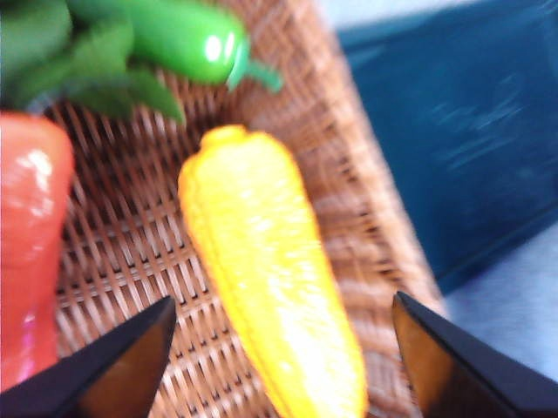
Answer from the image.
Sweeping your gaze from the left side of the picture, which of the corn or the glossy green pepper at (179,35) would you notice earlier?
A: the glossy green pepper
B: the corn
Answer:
A
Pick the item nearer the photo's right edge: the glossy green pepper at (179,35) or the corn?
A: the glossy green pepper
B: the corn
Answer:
B
